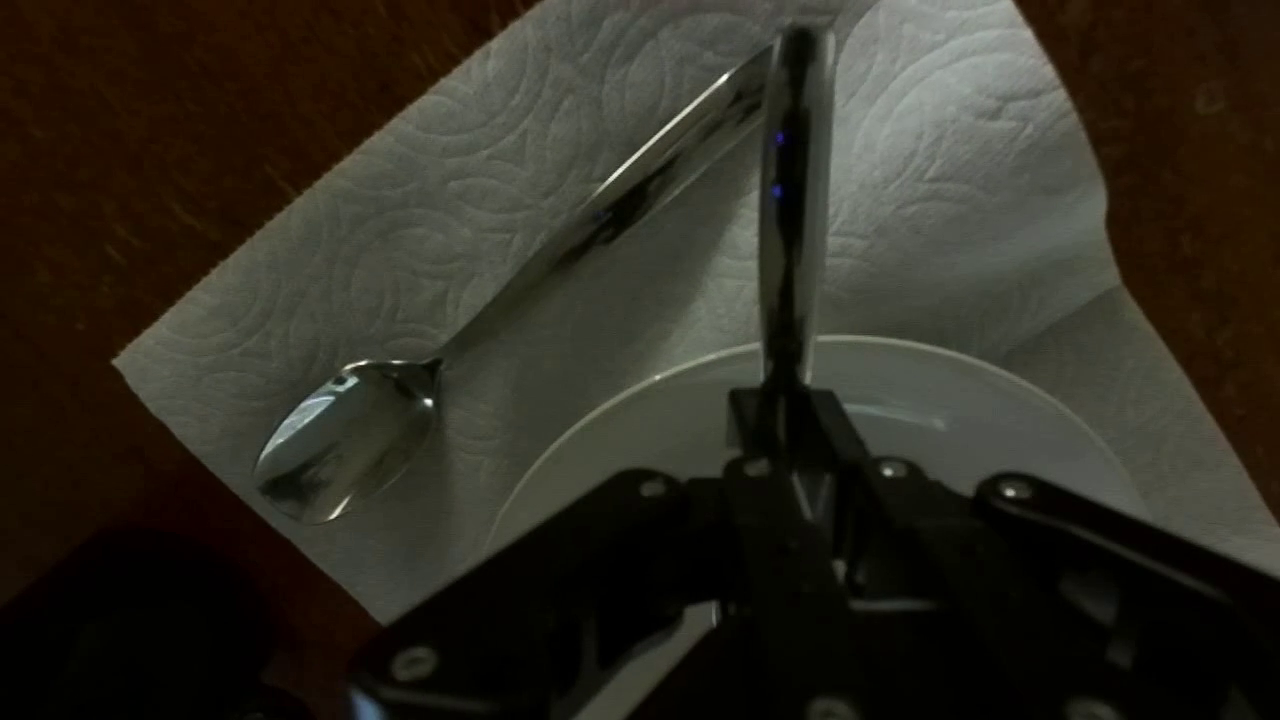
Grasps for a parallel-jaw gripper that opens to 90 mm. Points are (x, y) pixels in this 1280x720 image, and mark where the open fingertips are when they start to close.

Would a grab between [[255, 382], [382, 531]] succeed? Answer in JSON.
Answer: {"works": true}

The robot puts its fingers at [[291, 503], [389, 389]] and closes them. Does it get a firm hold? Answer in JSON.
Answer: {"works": false, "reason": "slips"}

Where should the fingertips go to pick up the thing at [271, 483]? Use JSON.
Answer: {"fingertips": [[273, 375], [398, 518]]}

